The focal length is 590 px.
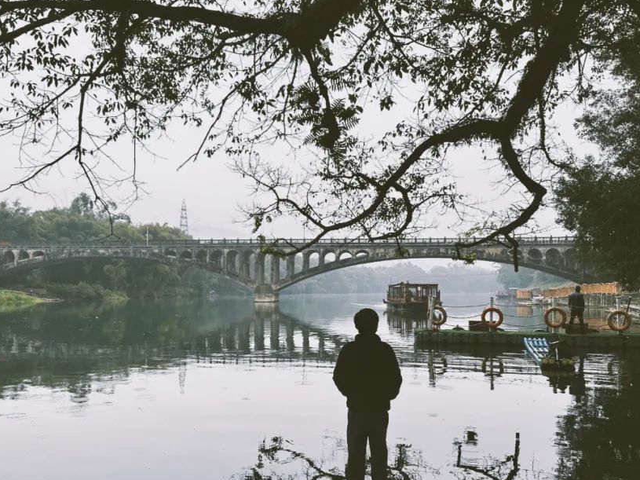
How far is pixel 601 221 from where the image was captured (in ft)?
58.3

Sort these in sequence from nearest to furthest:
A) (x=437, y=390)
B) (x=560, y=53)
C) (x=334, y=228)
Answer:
(x=560, y=53) → (x=334, y=228) → (x=437, y=390)

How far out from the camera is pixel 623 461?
814 cm

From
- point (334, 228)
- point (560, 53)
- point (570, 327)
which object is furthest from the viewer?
point (570, 327)

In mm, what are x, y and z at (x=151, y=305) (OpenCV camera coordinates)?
(-21395, 8254, 73682)

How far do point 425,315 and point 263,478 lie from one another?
1637 inches

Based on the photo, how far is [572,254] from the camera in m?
64.0

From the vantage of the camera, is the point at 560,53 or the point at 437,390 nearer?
the point at 560,53

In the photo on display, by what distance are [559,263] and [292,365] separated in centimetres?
5384

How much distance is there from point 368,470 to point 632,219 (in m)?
11.8

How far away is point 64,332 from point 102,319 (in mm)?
12781

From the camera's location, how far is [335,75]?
29.9 feet

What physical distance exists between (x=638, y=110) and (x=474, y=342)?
10.3 m

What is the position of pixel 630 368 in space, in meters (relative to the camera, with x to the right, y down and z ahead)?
(8.75, 3.63, 17.35)

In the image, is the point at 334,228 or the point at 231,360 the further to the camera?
the point at 231,360

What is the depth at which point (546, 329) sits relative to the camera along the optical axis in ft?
88.3

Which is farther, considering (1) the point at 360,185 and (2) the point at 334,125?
(1) the point at 360,185

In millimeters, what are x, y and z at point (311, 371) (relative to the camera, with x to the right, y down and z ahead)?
(-278, 4124, 18456)

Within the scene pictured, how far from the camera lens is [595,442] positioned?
918cm

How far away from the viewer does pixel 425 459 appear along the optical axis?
8.37 metres

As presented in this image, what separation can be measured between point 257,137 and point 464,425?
6.13 m

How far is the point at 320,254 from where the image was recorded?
2917 inches

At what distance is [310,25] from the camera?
20.5 ft
